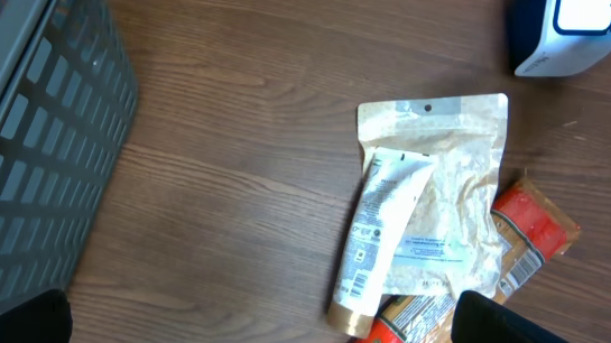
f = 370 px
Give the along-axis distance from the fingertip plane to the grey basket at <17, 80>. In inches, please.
~4.6 in
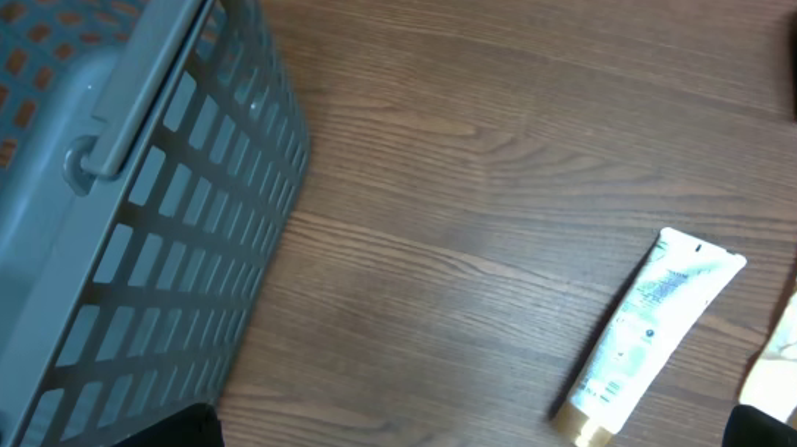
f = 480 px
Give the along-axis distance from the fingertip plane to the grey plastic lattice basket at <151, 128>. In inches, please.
~4.9 in
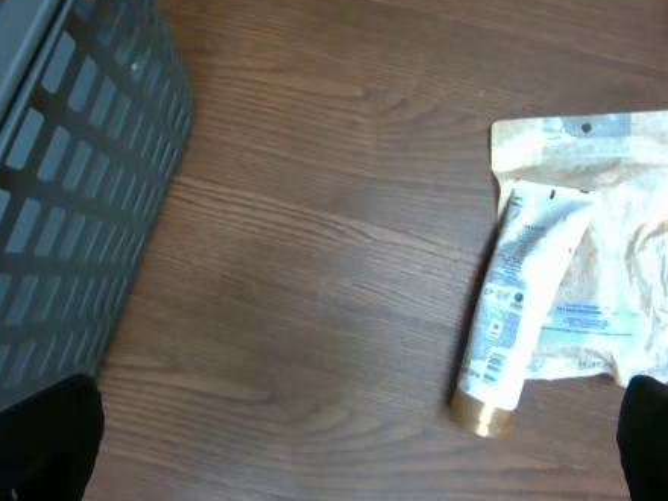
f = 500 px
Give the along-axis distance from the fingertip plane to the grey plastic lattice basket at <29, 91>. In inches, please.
~4.8 in
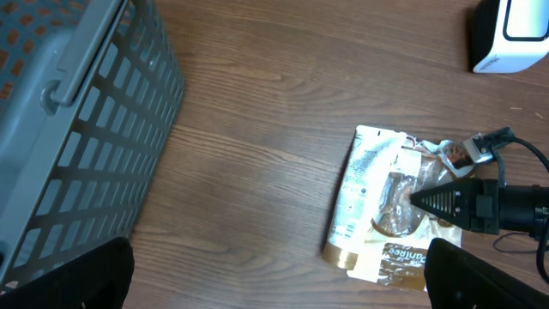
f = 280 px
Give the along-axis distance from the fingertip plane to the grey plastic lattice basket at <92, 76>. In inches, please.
~4.9 in
